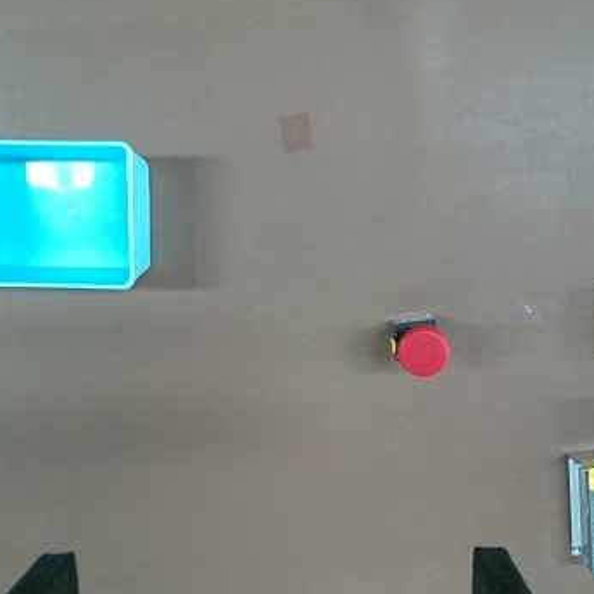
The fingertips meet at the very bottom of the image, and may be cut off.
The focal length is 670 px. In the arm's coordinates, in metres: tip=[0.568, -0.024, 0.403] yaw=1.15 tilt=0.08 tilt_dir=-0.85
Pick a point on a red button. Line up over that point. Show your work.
Red button: pixel (422, 349)
Going straight down, the gripper lands at: (325, 309)
Gap right in the picture ≈ 0.074 m
Gap up in the picture ≈ -0.021 m
Picture right, in the arm's axes = (cos(yaw), sin(yaw)) = (cos(1.15), sin(1.15)) = (0.408, 0.913)
Picture up, in the arm's axes = (-sin(yaw), cos(yaw)) = (-0.913, 0.408)
Move = gap right × picture right + gap up × picture up = 0.074 × (0.408, 0.913) + (-0.021) × (-0.913, 0.408) = (0.049, 0.059) m
New position = tip + move = (0.568, -0.024) + (0.049, 0.059) = (0.617, 0.035) m
Distance to move = √(0.049² + 0.059²) = 0.077 m
Lined up before the move (within 0.02 m)? 0.077 ≥ 0.02, so no
